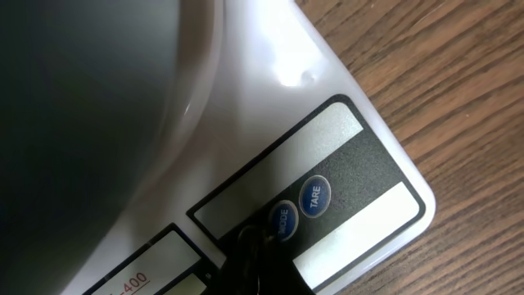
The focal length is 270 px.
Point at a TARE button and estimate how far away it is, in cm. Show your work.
Position in the image: (315, 192)
Edge pixels: (314, 175), (314, 217)
Apparent span = 217 − 175 = 42 px
Real span ≈ 1.5 cm
Depth = focal length × real span / apparent span = 270 × 1.5 / 42 = 9.6 cm
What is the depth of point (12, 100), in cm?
9.7
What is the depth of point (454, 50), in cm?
10.3
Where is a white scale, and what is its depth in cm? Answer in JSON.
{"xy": [277, 125], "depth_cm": 8.8}
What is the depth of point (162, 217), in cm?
9.3
